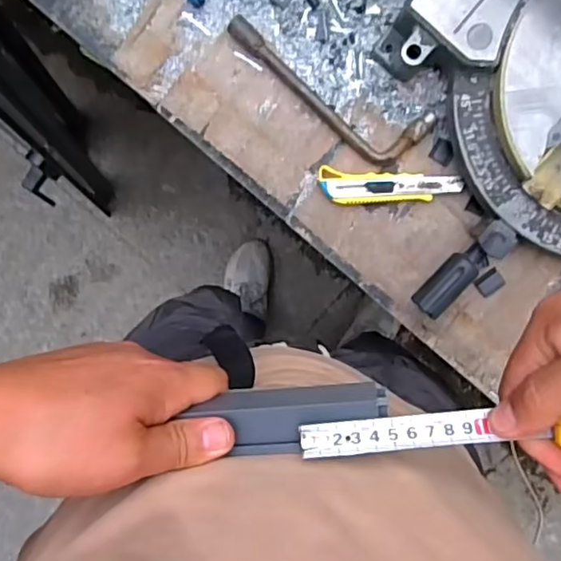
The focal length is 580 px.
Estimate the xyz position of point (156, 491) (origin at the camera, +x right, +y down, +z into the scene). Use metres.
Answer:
(-0.066, 0.114, 0.303)

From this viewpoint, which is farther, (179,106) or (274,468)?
(179,106)

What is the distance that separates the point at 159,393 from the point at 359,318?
1109 mm

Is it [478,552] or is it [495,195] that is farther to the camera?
[495,195]

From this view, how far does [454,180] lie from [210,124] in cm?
29.6

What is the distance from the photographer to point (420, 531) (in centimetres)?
28.2

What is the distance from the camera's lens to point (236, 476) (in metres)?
0.305

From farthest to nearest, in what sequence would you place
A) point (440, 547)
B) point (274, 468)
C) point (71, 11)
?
point (71, 11) > point (274, 468) > point (440, 547)

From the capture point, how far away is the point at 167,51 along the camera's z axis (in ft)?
2.349

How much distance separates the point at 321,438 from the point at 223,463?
5.5cm

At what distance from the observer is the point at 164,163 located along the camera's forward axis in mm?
1417

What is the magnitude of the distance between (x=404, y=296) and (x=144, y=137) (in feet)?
2.956

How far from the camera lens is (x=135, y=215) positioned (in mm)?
1427

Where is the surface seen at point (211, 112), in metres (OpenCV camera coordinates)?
(-0.083, -0.198, 0.717)

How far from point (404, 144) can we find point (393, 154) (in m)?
0.016

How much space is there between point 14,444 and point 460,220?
587mm

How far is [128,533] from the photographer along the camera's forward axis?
0.917 ft

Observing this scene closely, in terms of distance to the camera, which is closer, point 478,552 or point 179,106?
point 478,552

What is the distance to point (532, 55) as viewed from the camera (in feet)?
2.059

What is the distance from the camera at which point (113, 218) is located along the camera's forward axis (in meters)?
1.424

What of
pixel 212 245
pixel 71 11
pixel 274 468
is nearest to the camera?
pixel 274 468

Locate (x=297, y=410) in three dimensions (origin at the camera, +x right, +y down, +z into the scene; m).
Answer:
(0.009, 0.072, 0.317)

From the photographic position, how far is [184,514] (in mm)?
289
